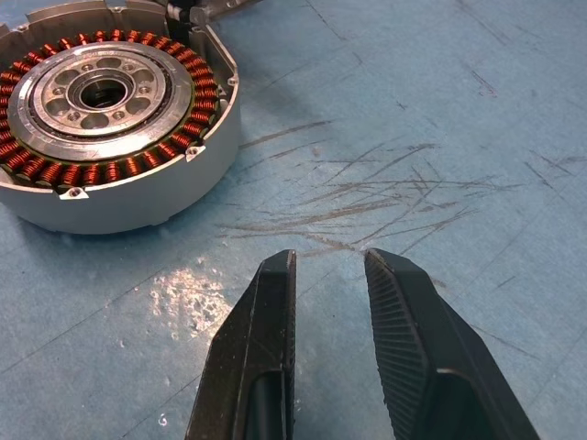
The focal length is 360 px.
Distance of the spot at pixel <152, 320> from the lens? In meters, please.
0.12 m

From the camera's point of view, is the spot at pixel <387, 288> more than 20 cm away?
no

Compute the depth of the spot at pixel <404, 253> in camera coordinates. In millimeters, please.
138 mm

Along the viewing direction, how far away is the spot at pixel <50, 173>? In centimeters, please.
11 cm

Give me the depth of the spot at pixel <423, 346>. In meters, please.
0.06 m

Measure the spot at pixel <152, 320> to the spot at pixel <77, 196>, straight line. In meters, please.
0.05 m

